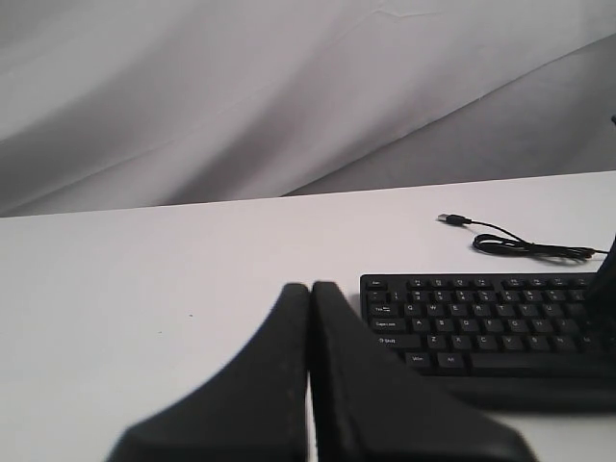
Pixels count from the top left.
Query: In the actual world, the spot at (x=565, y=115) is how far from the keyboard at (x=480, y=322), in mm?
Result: 583
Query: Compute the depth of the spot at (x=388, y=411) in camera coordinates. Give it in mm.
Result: 61
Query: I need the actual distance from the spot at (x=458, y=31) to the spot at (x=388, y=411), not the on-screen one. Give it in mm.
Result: 754
